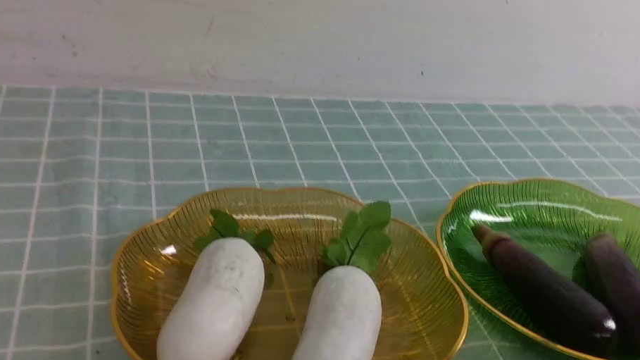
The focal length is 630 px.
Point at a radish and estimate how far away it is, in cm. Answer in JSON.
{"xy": [335, 349], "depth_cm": 38.3}
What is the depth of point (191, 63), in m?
0.729
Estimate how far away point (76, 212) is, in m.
0.529
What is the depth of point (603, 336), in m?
0.453
